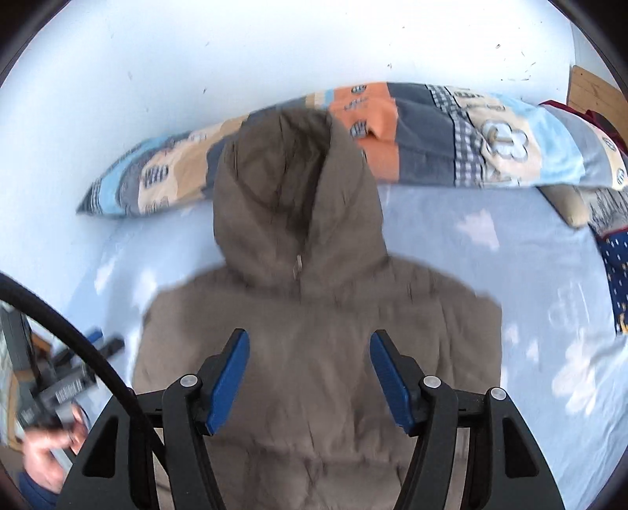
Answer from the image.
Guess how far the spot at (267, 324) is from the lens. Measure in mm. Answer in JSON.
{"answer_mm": 251}
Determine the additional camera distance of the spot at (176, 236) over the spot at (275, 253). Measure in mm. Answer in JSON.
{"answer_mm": 180}
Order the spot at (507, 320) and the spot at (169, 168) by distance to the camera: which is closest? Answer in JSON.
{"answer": "spot at (507, 320)"}
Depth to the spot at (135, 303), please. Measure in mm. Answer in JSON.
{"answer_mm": 426}
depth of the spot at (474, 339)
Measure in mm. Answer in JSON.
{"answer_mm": 195}
